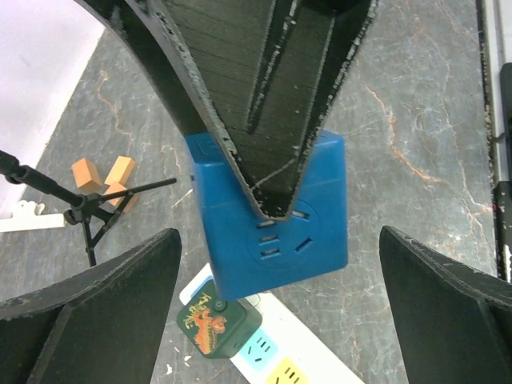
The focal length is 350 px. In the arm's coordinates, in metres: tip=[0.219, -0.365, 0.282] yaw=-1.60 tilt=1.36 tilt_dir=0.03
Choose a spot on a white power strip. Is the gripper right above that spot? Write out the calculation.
White power strip: at (299, 362)
Going straight down, the gripper lands at: (278, 236)
Gap right in the picture ~ -0.045 m, after correcting for the viewing angle (in raw pixels, the point is right of the landing spot)
Gap up in the picture ~ -0.044 m
Picture right, in the arm's axes = (cos(yaw), sin(yaw)) = (cos(-1.60), sin(-1.60)) = (-0.029, -1.000)
Picture up, in the arm's axes = (-sin(yaw), cos(yaw)) = (1.000, -0.029)
Move = gap right * picture right + gap up * picture up = -0.045 * (-0.029, -1.000) + (-0.044) * (1.000, -0.029) = (-0.043, 0.046) m
New position = tip + move = (0.219, -0.365) + (-0.043, 0.046) = (0.176, -0.319) m
Distance to move = sqrt((-0.043)**2 + 0.046**2) = 0.063 m
Lined up (within 0.02 m)? 0.063 >= 0.02, so no
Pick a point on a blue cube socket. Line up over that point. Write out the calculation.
Blue cube socket: at (269, 254)
Going straight down, the gripper lands at: (278, 236)
Gap right in the picture ~ 0.000 m
Gap up in the picture ~ -0.011 m
Picture right, in the arm's axes = (cos(yaw), sin(yaw)) = (cos(-1.60), sin(-1.60)) = (-0.029, -1.000)
Picture up, in the arm's axes = (-sin(yaw), cos(yaw)) = (1.000, -0.029)
Move = gap right * picture right + gap up * picture up = 0.000 * (-0.029, -1.000) + (-0.011) * (1.000, -0.029) = (-0.011, 0.000) m
New position = tip + move = (0.219, -0.365) + (-0.011, 0.000) = (0.208, -0.365) m
Distance to move = sqrt((-0.011)**2 + 0.000**2) = 0.011 m
Lined up to begin with (within 0.02 m)? 0.011 < 0.02, so yes
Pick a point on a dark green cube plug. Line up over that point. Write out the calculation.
Dark green cube plug: at (219, 323)
Going straight down, the gripper lands at: (278, 236)
Gap right in the picture ~ -0.107 m
Gap up in the picture ~ -0.012 m
Picture right, in the arm's axes = (cos(yaw), sin(yaw)) = (cos(-1.60), sin(-1.60)) = (-0.029, -1.000)
Picture up, in the arm's axes = (-sin(yaw), cos(yaw)) = (1.000, -0.029)
Move = gap right * picture right + gap up * picture up = -0.107 * (-0.029, -1.000) + (-0.012) * (1.000, -0.029) = (-0.009, 0.107) m
New position = tip + move = (0.219, -0.365) + (-0.009, 0.107) = (0.210, -0.258) m
Distance to move = sqrt((-0.009)**2 + 0.107**2) = 0.107 m
Lined up to begin with (within 0.02 m)? 0.107 >= 0.02, so no
